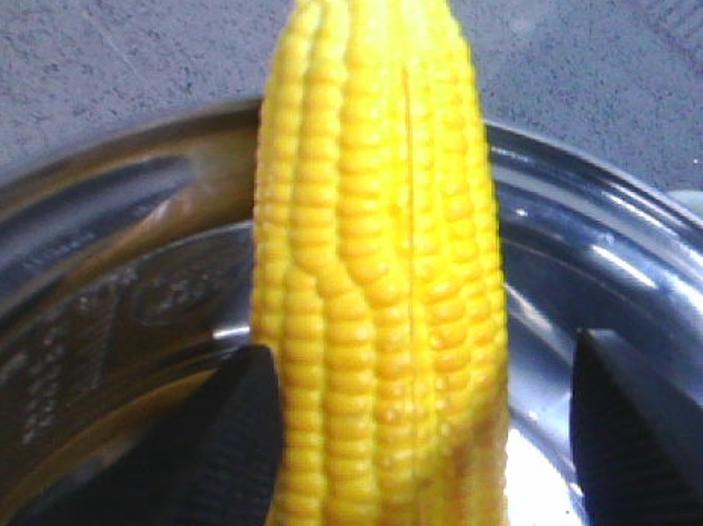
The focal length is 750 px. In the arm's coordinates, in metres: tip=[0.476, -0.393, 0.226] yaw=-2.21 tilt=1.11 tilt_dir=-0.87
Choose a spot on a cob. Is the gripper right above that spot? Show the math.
Cob: pixel (380, 300)
Going straight down, the gripper lands at: (425, 383)
Offset right in the picture ≈ -0.012 m
Offset up in the picture ≈ 0.007 m
Picture right, in the arm's axes = (cos(yaw), sin(yaw)) = (cos(-2.21), sin(-2.21)) = (-0.597, -0.803)
Picture up, in the arm's axes = (-sin(yaw), cos(yaw)) = (0.803, -0.597)
Move = offset right × picture right + offset up × picture up = -0.012 × (-0.597, -0.803) + 0.007 × (0.803, -0.597) = (0.013, 0.005) m
Target = tip + move = (0.476, -0.393) + (0.013, 0.005) = (0.489, -0.388) m
Length of the move = √(0.013² + 0.005²) = 0.014 m
Lined up (within 0.02 m)? 0.014 < 0.02, so yes
